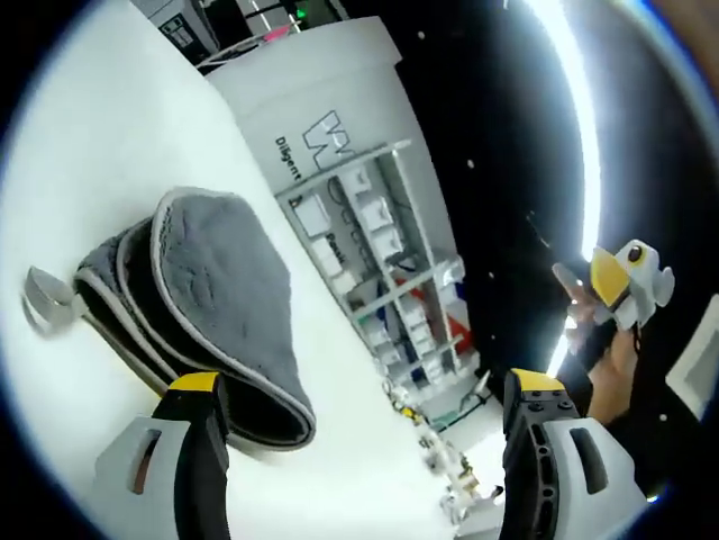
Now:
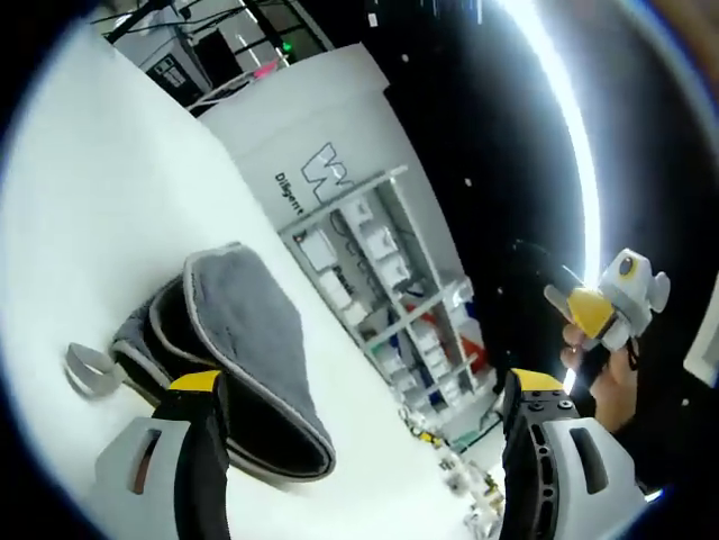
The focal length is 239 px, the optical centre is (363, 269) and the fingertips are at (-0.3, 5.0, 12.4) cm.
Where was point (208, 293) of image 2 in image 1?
[189, 230]
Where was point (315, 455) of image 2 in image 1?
[293, 423]
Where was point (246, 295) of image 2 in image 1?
[233, 240]
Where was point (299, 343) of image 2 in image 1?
[286, 300]
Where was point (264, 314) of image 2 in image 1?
[250, 262]
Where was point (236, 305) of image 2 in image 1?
[219, 250]
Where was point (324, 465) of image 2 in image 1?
[303, 434]
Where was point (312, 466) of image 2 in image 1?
[290, 434]
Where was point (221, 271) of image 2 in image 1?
[209, 213]
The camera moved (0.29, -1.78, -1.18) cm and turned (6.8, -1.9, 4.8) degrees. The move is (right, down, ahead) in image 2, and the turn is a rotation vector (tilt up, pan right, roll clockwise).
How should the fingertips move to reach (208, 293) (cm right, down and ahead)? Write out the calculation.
Match in image 1: (189, 230)
Lens distortion: too large to triangulate
Depth: about 15.0 cm
Right of the camera: about -11.6 cm
Down from the camera: about 1.8 cm
Offset = (right, down, depth) - fingertips = (-11.6, 1.8, 15.0) - (-0.3, 5.0, 12.4) = (-11.3, -3.2, 2.6) cm
Would closing now pinch that exact spot? no
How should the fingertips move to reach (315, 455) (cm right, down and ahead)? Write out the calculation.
Match in image 1: (293, 423)
Lens distortion: too large to triangulate
Depth: about 13.5 cm
Right of the camera: about -3.6 cm
Down from the camera: about 13.8 cm
Offset = (right, down, depth) - fingertips = (-3.6, 13.8, 13.5) - (-0.3, 5.0, 12.4) = (-3.3, 8.8, 1.1) cm
Would closing now pinch that exact spot? no
